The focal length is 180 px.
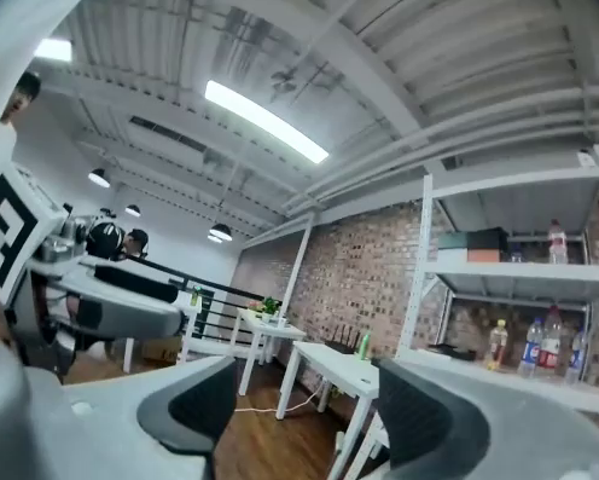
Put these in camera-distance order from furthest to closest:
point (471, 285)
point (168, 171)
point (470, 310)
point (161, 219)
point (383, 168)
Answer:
point (161, 219), point (168, 171), point (383, 168), point (470, 310), point (471, 285)

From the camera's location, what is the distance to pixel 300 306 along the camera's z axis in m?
2.515

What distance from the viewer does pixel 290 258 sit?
334.9 cm

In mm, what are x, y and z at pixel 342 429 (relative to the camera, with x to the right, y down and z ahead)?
(383, 1704, 1101)

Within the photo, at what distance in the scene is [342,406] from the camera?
1252mm

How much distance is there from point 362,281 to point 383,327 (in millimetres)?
536

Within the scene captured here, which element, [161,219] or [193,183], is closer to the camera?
[193,183]

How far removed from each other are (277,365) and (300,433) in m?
1.397

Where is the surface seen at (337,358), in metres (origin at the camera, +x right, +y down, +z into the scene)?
(0.286, 0.886, 1.178)

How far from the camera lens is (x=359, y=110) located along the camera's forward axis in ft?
5.337

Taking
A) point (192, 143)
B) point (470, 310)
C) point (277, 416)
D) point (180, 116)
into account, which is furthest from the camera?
point (192, 143)

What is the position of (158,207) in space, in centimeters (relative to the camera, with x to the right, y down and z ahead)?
(-420.0, -109.7, 479.1)

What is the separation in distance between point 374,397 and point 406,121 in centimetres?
193.4

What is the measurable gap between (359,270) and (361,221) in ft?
2.083

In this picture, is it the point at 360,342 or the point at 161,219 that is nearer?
the point at 360,342

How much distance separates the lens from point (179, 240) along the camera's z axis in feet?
16.367

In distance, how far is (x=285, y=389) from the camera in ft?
4.027

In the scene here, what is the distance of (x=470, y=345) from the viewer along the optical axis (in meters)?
0.772

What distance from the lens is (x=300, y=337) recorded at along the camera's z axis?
5.782 feet

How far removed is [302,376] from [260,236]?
12.563ft

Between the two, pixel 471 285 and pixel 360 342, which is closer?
pixel 471 285

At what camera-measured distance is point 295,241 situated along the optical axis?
11.422 feet

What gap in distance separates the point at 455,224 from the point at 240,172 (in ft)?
10.563
